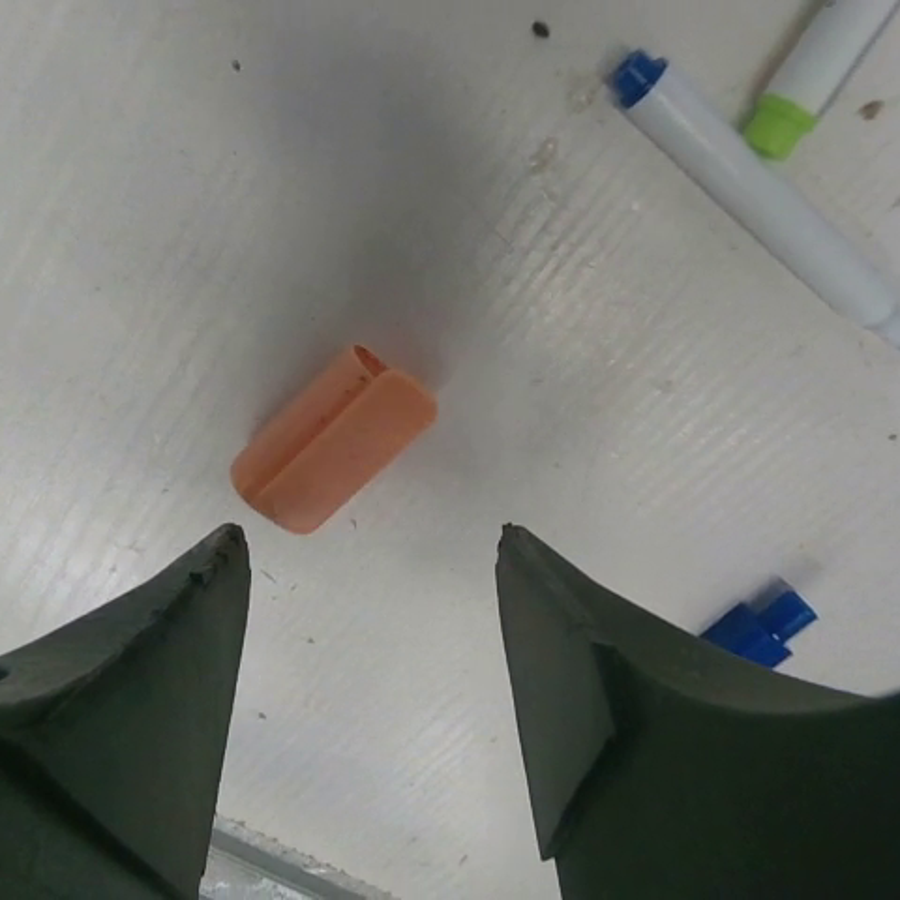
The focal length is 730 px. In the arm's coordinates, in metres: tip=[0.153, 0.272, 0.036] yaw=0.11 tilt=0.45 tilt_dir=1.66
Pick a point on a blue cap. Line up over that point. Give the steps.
Blue cap: pixel (638, 74)
Where the gripper would land: (374, 498)
Error right in the image ≈ 0.045 m
Error up in the image ≈ 0.087 m
Image right, in the arm's axes = (cos(yaw), sin(yaw)) = (cos(0.11), sin(0.11)) = (0.994, 0.110)
Image up, in the arm's axes = (-sin(yaw), cos(yaw)) = (-0.110, 0.994)
Move = error right * image right + error up * image up = 0.045 * (0.994, 0.110) + 0.087 * (-0.110, 0.994) = (0.035, 0.091) m
Goal = tip + move = (0.153, 0.272) + (0.035, 0.091) = (0.188, 0.363) m
Length of the move = sqrt(0.035^2 + 0.091^2) = 0.097 m
Lined up to begin with (within 0.02 m)? 0.097 >= 0.02, so no
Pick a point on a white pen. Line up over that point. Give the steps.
White pen: pixel (664, 104)
Where the gripper would land: (374, 498)
Error right in the image ≈ 0.049 m
Error up in the image ≈ 0.082 m
Image right, in the arm's axes = (cos(yaw), sin(yaw)) = (cos(0.11), sin(0.11)) = (0.994, 0.110)
Image up, in the arm's axes = (-sin(yaw), cos(yaw)) = (-0.110, 0.994)
Move = error right * image right + error up * image up = 0.049 * (0.994, 0.110) + 0.082 * (-0.110, 0.994) = (0.040, 0.087) m
Goal = tip + move = (0.153, 0.272) + (0.040, 0.087) = (0.193, 0.359) m
Length of the move = sqrt(0.040^2 + 0.087^2) = 0.096 m
Lined up to begin with (within 0.02 m)? 0.096 >= 0.02, so no
